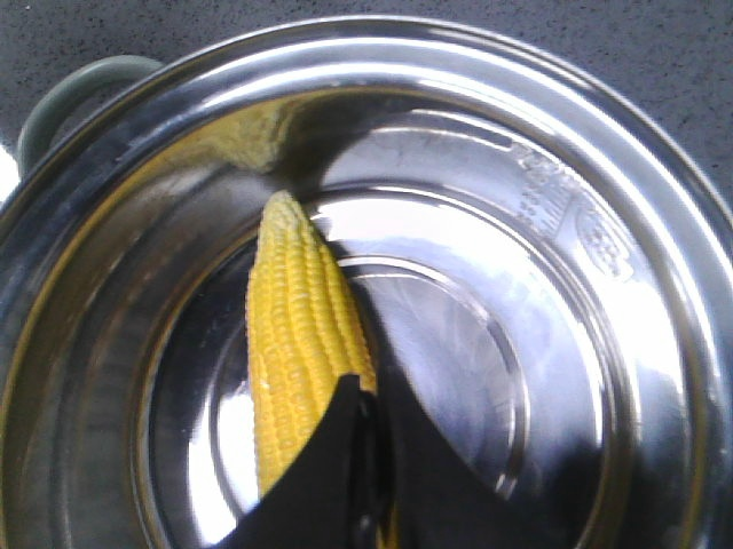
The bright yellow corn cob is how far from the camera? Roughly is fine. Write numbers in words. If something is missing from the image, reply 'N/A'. Eighteen centimetres
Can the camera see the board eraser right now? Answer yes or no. No
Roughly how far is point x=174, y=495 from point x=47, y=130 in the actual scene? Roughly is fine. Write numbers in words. Fifteen centimetres
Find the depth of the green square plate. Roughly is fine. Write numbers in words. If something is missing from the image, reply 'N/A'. N/A
